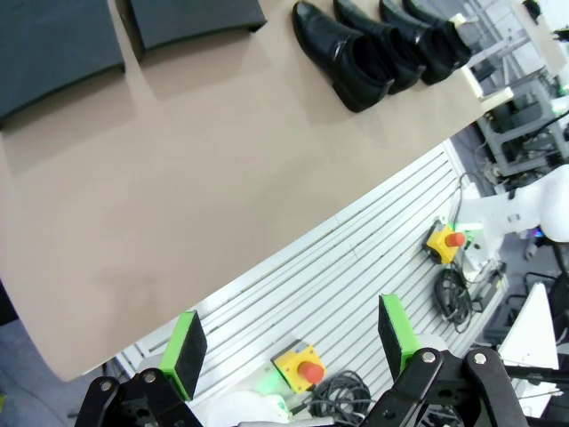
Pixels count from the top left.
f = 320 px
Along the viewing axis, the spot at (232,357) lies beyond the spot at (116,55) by 205mm.
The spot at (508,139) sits 2058mm from the camera.
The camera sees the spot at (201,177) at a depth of 465mm.
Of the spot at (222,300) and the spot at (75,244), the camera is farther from the spot at (222,300).
